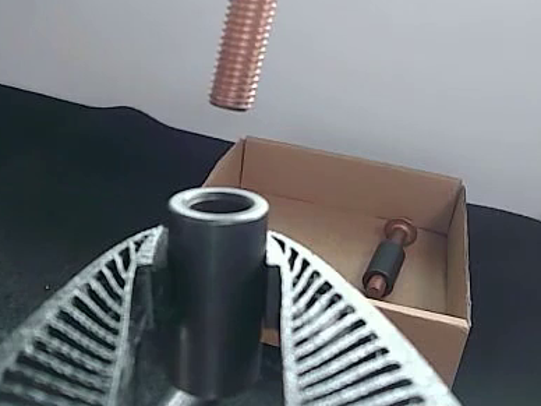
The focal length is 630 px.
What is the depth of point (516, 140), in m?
0.444
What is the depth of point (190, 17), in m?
0.501
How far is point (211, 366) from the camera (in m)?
0.117
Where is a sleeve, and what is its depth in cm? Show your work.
Position in the image: (215, 303)
Edges: (170, 294), (264, 294)
Span in pixels = 264 - 170 = 94 px
Actual span: about 1.7 cm
Distance = focal length * actual span / span in pixels = 630 * 1.7 / 94 = 11.4 cm
